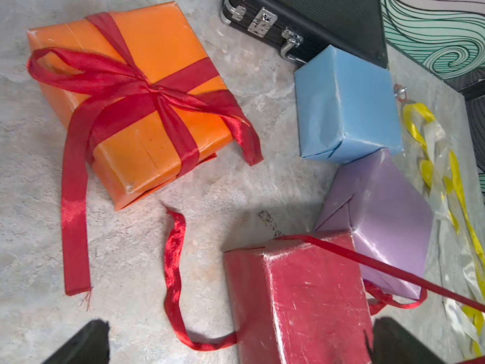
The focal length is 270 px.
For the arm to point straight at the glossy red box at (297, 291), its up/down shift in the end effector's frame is 0.120 meters down.
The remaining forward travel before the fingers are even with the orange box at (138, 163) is 0.128 meters.
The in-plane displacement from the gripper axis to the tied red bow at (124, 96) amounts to 0.092 meters to the left and 0.044 meters up.
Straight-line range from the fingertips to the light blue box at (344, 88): 0.338 meters.
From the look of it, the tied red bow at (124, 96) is 0.214 meters from the camera.
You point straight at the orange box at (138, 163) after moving 0.079 meters to the left and 0.002 meters up.
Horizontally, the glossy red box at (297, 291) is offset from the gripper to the right.
